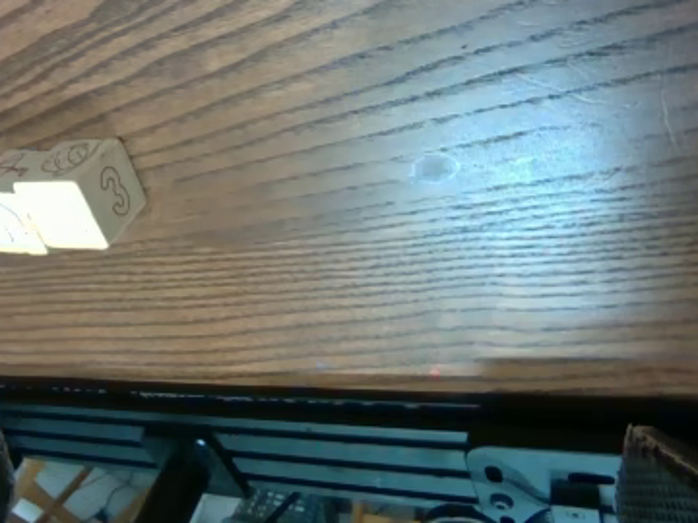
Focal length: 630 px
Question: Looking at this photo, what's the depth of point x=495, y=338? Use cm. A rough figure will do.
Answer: 24 centimetres.

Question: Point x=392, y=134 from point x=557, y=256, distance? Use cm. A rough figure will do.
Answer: 7 centimetres.

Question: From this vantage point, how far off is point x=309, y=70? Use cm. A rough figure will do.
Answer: 19 centimetres.

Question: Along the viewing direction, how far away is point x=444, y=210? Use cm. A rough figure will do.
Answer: 21 centimetres.

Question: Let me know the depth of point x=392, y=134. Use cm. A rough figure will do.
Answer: 20 centimetres.

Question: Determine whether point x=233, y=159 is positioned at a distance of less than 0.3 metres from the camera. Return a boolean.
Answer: True

